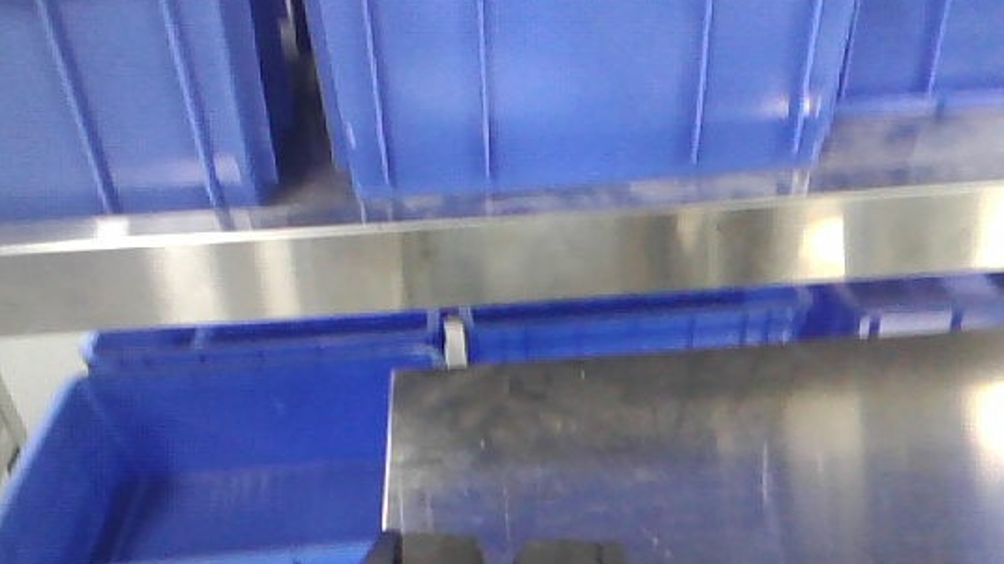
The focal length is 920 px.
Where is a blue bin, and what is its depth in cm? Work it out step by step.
Position in the image: (459, 90)
Edges: (323, 92), (836, 92)
Span in pixels = 836 − 323 = 513 px
Actual span ≈ 32.4 cm
Depth = focal length × actual span / span in pixels = 920 × 32.4 / 513 = 58.1 cm
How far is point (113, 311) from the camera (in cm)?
57.2
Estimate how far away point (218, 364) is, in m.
1.12
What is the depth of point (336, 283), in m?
0.57
